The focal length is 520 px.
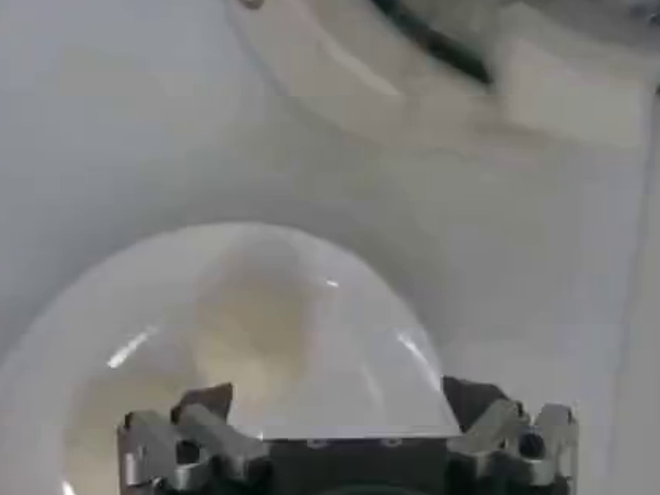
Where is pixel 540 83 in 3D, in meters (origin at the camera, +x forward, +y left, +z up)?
(0.208, -0.083, 0.065)

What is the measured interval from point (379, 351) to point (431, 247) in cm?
9.7

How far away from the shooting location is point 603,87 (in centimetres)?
22.0

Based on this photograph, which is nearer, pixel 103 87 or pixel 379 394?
pixel 103 87

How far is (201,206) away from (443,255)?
195mm

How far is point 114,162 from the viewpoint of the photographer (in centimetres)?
32.8

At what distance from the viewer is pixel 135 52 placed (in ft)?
1.110

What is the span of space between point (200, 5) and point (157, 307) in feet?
0.682

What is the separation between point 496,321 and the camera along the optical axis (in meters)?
0.434

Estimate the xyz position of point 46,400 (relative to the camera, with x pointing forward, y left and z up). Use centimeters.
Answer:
(29.0, 16.5, -8.9)

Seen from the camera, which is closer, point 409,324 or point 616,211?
point 409,324

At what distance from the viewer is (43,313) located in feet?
0.937

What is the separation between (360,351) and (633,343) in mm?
288

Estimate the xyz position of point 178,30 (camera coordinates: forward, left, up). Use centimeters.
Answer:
(35.0, 10.3, 14.6)

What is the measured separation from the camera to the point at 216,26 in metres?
0.360

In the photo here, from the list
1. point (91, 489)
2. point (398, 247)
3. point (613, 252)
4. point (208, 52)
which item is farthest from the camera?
point (613, 252)

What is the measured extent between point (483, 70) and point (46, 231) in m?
0.264

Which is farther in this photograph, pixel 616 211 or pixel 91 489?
pixel 616 211

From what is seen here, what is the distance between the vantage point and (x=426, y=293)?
0.410m

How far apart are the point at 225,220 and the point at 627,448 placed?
0.412 meters

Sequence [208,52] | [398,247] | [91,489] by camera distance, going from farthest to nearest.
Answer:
[398,247] > [208,52] > [91,489]

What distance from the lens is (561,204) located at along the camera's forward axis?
469 mm

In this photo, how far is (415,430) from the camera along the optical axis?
1.246ft
